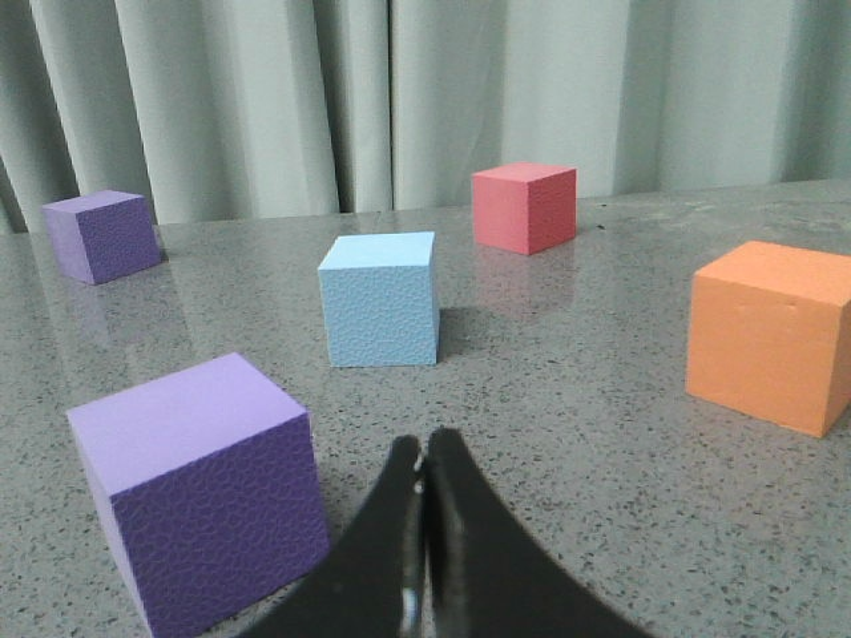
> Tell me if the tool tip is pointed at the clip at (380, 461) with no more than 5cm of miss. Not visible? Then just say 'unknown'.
unknown
